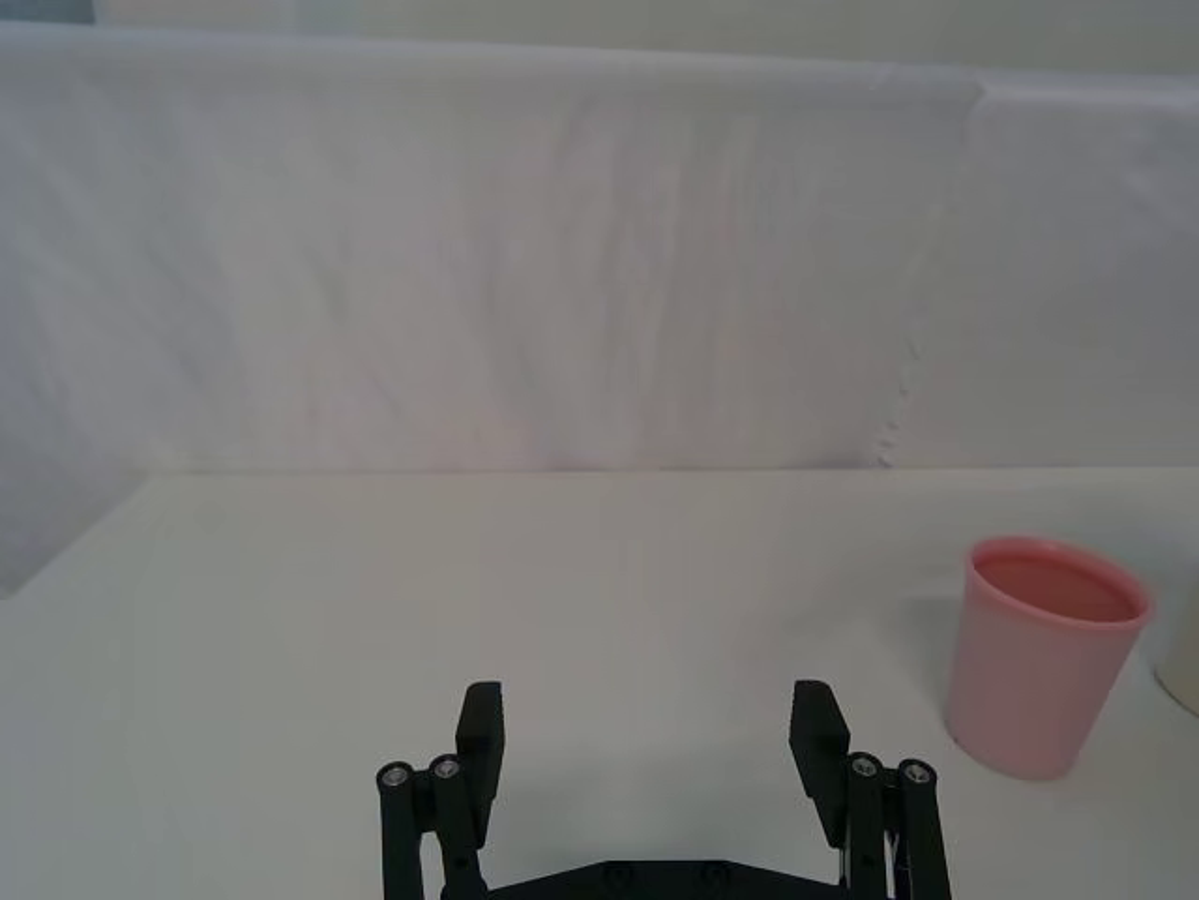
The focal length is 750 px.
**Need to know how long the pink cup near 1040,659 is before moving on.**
4.2in.

